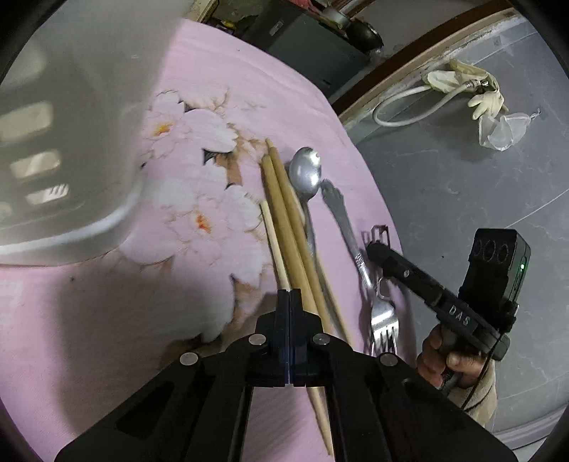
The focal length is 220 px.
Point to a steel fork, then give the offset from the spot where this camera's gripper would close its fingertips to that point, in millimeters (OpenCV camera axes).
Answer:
(382,316), offset (82, 30, 33)

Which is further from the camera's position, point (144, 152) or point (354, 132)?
point (354, 132)

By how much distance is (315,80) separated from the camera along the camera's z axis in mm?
912

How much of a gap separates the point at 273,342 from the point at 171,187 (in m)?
0.096

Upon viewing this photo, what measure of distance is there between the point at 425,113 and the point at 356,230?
2.402 feet

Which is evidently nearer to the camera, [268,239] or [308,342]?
[308,342]

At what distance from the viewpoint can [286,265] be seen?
13.8cm

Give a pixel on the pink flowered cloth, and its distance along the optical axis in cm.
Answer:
(213,89), 16.1 cm

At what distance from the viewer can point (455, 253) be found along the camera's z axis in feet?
1.840

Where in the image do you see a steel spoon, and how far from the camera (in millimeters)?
(305, 171), 171 millimeters

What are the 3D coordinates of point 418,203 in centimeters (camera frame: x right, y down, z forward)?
(47.8, -13.3, 67.5)

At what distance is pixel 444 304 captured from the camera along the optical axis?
11.9cm

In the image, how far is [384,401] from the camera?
0.047 m

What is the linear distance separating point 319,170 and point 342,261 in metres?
0.079

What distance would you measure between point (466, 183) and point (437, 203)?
0.137m

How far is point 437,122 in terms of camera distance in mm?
587

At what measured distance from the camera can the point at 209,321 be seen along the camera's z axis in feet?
0.316

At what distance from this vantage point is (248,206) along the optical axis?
141 mm

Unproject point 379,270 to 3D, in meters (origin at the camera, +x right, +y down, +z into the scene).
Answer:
(0.095, 0.031, 0.204)

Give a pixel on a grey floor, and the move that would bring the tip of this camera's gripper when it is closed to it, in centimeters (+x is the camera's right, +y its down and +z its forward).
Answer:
[462,195], offset (59.0, -18.1, 40.9)

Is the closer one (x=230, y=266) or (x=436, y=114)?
(x=230, y=266)
